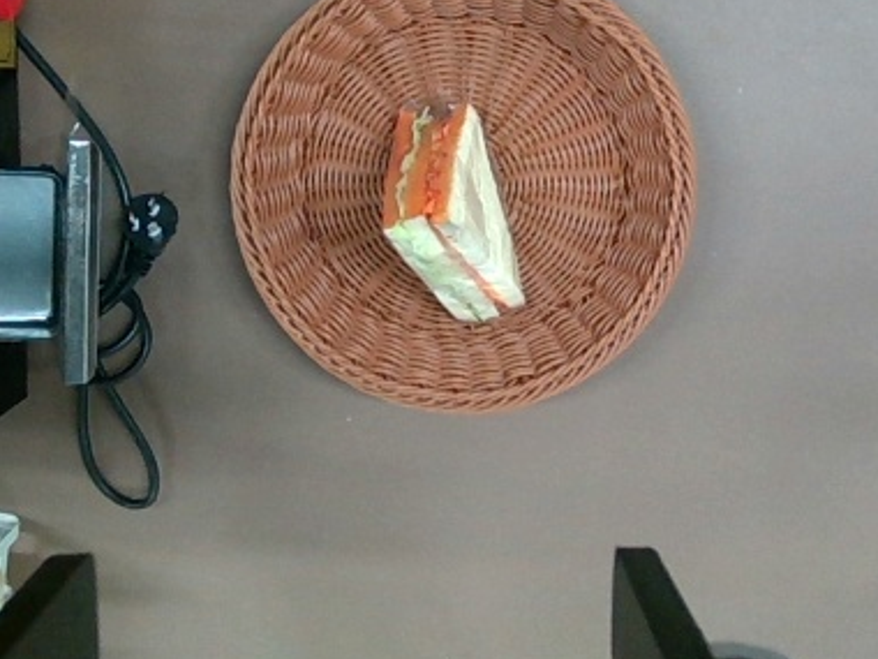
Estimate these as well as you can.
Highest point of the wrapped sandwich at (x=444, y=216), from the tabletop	5.4in.
